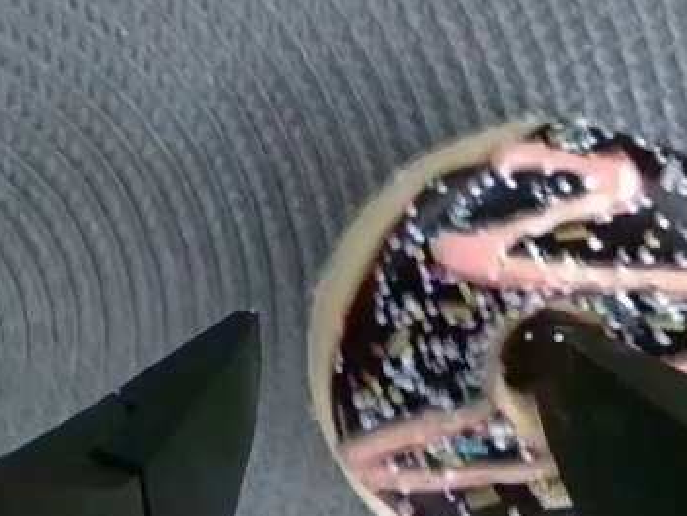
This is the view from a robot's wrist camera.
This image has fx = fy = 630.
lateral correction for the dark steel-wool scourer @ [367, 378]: Not found
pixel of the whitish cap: Not in the image
